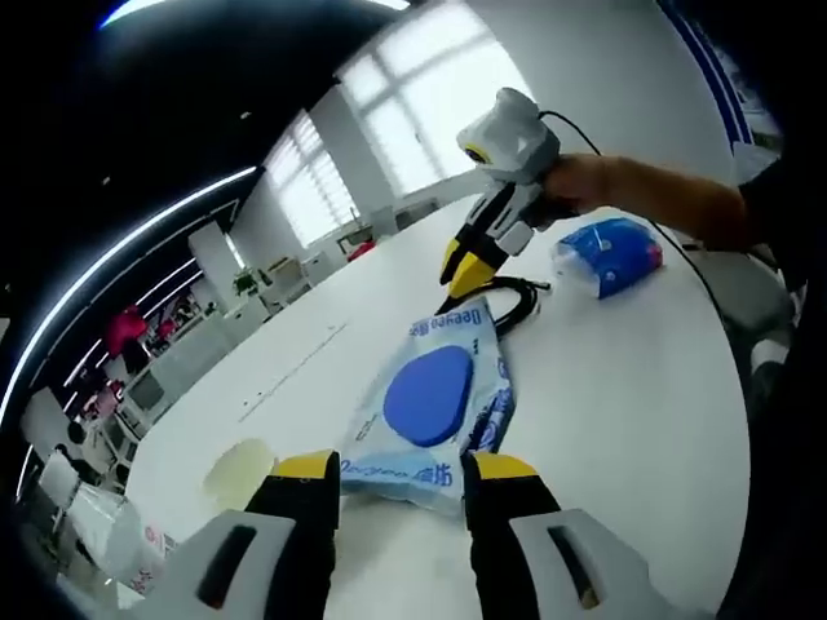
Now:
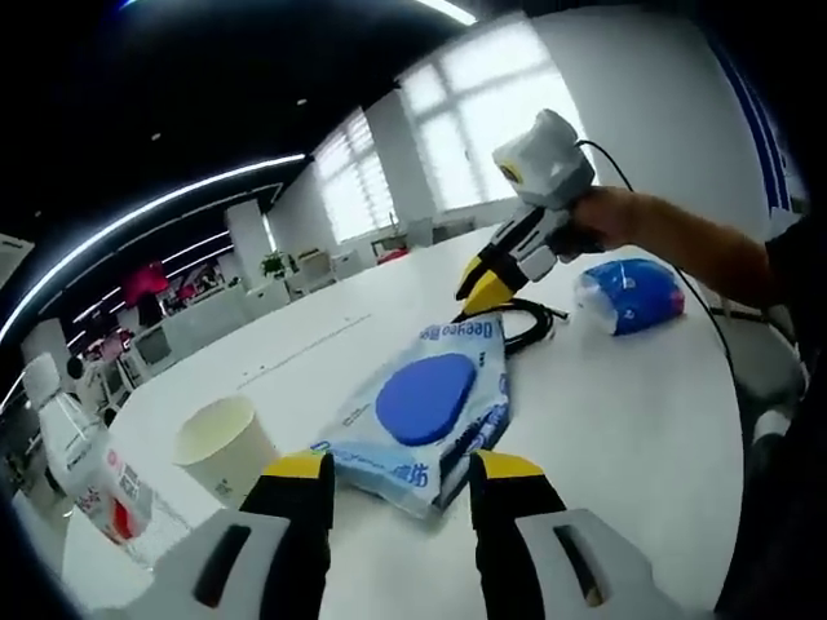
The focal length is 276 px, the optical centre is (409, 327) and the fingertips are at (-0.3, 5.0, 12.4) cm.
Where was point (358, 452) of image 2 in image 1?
[379, 465]
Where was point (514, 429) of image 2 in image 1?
[521, 412]
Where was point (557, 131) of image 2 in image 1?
[519, 107]
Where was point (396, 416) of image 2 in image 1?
[405, 420]
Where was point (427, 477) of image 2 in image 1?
[451, 475]
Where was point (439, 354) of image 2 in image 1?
[434, 349]
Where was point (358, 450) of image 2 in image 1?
[378, 462]
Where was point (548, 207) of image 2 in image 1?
[518, 182]
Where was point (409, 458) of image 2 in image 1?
[430, 460]
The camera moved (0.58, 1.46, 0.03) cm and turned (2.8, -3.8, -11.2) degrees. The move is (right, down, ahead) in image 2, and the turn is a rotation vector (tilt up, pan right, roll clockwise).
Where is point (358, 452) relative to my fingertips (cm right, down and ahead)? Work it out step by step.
Match in image 1: (379, 465)
Lens distortion: too large to triangulate
Depth ≈ 17.5 cm
Right of the camera ≈ -3.5 cm
Down from the camera ≈ 8.7 cm
From the fingertips = (right, down, depth) - fingertips = (-3.5, 8.7, 17.5) - (-0.3, 5.0, 12.4) = (-3.2, 3.7, 5.1) cm
Would the fingertips close on that exact spot? no
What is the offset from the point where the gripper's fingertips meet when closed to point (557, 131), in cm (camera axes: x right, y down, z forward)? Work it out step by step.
Match in image 1: (519, 107)
Lens distortion: too large to triangulate
Depth ≈ 14.9 cm
Right of the camera ≈ 11.5 cm
Down from the camera ≈ -15.2 cm
From the fingertips = (right, down, depth) - fingertips = (11.5, -15.2, 14.9) - (-0.3, 5.0, 12.4) = (11.8, -20.2, 2.5) cm
Would the fingertips close on that exact spot? no
